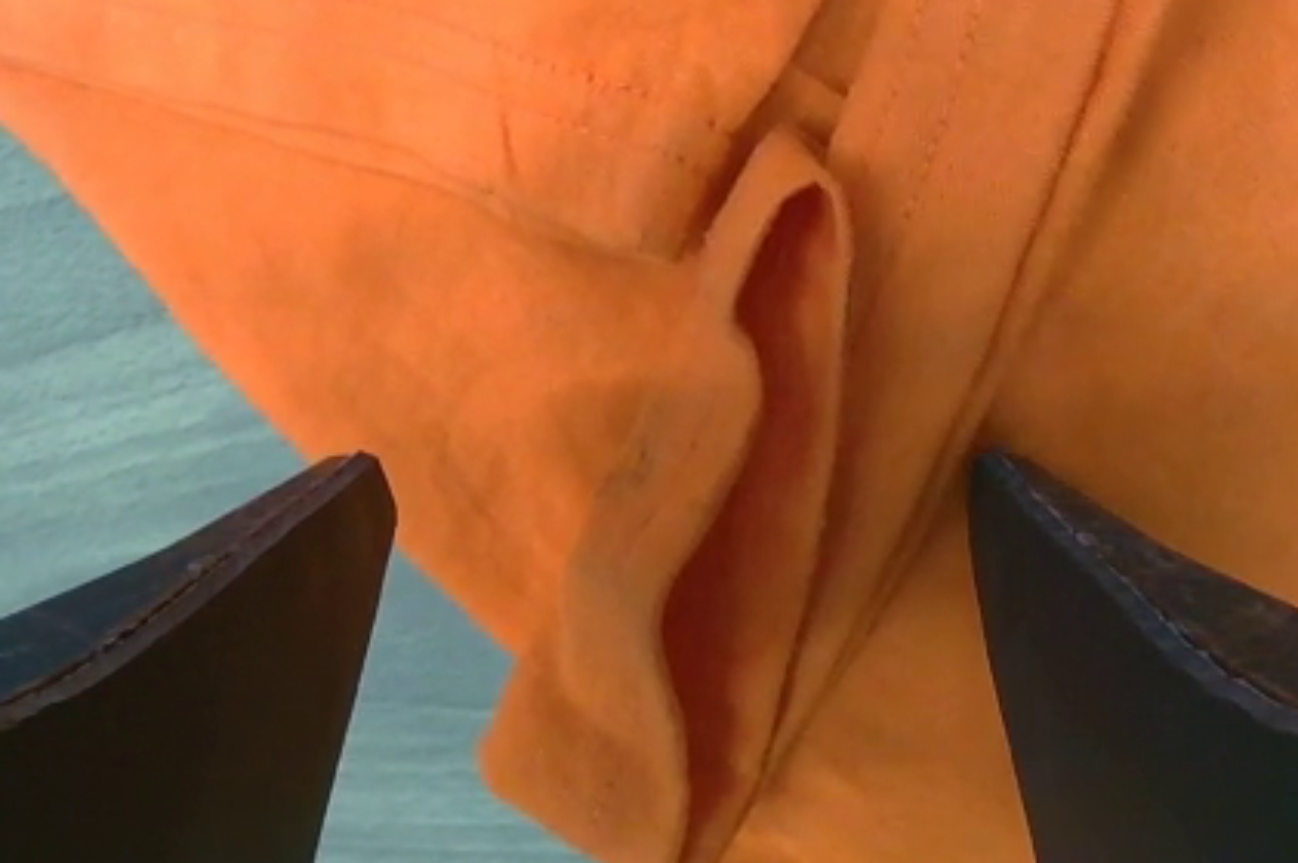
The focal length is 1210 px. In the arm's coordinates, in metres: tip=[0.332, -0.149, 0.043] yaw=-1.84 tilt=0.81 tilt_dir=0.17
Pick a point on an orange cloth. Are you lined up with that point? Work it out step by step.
Orange cloth: pixel (692, 66)
Where the gripper would land if lowered straight down: (676, 478)
Gap right in the picture ≈ 0.000 m
Gap up in the picture ≈ 0.050 m
Picture right, in the arm's axes = (cos(yaw), sin(yaw)) = (cos(-1.84), sin(-1.84)) = (-0.266, -0.964)
Picture up, in the arm's axes = (-sin(yaw), cos(yaw)) = (0.964, -0.266)
Move = gap right × picture right + gap up × picture up = 0.000 × (-0.266, -0.964) + 0.050 × (0.964, -0.266) = (0.048, -0.013) m
New position = tip + move = (0.332, -0.149) + (0.048, -0.013) = (0.380, -0.162) m
Length of the move = √(0.048² + (-0.013)²) = 0.050 m
Lined up (within 0.02 m)? 0.050 ≥ 0.02, so no
